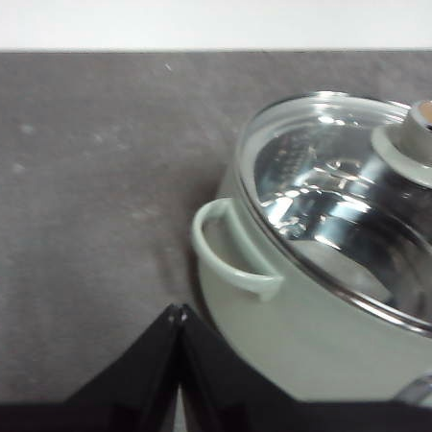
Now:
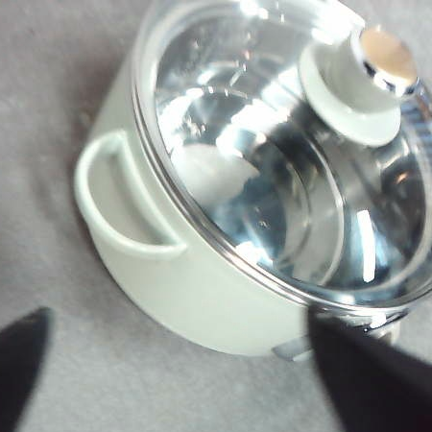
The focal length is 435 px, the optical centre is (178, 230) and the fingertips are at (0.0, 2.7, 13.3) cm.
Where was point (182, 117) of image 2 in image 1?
[284, 214]
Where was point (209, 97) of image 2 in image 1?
[305, 196]
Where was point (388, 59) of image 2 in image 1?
out of view
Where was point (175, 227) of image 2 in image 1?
[272, 262]
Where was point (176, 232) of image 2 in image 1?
[273, 267]
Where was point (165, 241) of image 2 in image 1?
[264, 273]
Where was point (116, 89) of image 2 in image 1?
[223, 183]
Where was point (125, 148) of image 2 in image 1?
[230, 209]
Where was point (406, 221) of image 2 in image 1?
out of view
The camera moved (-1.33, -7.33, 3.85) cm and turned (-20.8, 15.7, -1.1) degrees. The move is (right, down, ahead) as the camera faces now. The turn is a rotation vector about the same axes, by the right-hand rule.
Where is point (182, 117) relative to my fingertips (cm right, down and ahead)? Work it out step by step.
Same point in image 1: (284, 214)
Lens distortion: small
Corrected for the turn = (284, 214) rotated by (20.8, -15.7, 1.1) degrees = (167, 49)
Parallax in y = 49 - 117 = -68 px
Pixels from centre = 49 - 230 = -181 px
Depth = (focal length × move down - pixels from centre × move ahead) / parallax = (435 × (-7.33) - (-181) × 3.85) / (-68) = (-3188.55 - (-696.85)) / (-68) = -2491.7 / (-68) = 36.6 cm
Right of the camera = (x - centre x) × depth / focal length = (182 - 178) × 36.6 / 435 = 0.3 cm
Down from the camera = (y - centre y) × depth / focal length = (117 - 230) × 36.6 / 435 = -9.5 cm
Offset = (right, down, depth) - fingertips = (0.3, -9.5, 36.6) - (0.0, 2.7, 13.3) = (0.3, -12.2, 23.3) cm
Would the fingertips close on that exact spot? no
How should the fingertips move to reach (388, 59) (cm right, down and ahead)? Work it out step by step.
Same point in image 1: out of view, so can't triangulate
Depth ≈ 21.7 cm
Right of the camera = (x - centre x) × depth / focal length = (388 - 178) × 21.7 / 435 = 10.5 cm
Down from the camera = (y - centre y) × depth / focal length = (59 - 230) × 21.7 / 435 = -8.5 cm
Offset = (right, down, depth) - fingertips = (10.5, -8.5, 21.7) - (0.0, 2.7, 13.3) = (10.5, -11.2, 8.4) cm
Would the fingertips close on that exact spot? no
